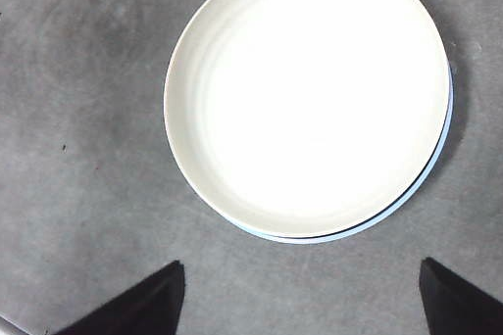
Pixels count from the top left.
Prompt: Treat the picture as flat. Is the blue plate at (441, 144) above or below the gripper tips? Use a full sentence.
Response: In the picture, the blue plate at (441, 144) is above the gripper tips.

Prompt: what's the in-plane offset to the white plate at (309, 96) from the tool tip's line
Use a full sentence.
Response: Aligning the claw with the white plate at (309, 96) in the tool frame takes 0.5 cm right and 0.0 cm up.

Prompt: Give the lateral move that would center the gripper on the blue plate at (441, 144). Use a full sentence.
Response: The side-to-side move that centers the gripper on the blue plate at (441, 144) is 9.1 cm right.

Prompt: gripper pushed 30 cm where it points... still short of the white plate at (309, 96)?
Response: no

